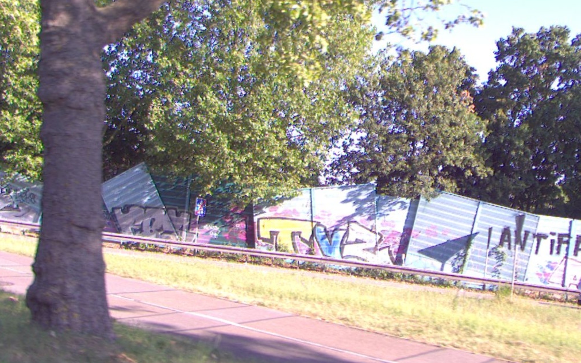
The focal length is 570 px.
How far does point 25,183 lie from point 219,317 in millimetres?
26759

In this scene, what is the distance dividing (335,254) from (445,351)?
67.9 feet

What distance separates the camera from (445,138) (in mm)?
28563

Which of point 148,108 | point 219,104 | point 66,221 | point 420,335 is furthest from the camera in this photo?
point 148,108

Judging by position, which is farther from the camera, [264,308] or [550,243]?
[550,243]

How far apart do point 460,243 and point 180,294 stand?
19.4m

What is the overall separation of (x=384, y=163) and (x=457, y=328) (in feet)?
63.9

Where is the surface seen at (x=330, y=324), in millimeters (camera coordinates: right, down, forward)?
(728, 2489, 10064)

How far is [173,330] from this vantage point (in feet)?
27.5

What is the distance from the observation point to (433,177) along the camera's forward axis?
31165mm

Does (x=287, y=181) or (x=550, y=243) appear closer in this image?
(x=550, y=243)

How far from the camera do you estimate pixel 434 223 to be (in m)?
28.3

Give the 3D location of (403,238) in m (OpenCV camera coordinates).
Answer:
(5.87, 2.79, 28.69)

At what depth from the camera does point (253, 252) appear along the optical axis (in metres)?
28.6

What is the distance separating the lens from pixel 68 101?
5.53 meters

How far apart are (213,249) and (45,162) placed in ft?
78.2

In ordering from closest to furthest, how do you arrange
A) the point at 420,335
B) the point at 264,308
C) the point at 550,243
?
the point at 420,335, the point at 264,308, the point at 550,243

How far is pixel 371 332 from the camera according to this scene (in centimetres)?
960

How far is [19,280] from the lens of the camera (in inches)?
474

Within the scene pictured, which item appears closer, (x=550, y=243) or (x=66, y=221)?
(x=66, y=221)

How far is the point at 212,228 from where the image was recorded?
3069 centimetres

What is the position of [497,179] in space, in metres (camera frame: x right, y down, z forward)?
(11.60, -0.15, 30.81)

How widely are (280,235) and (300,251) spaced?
129 cm
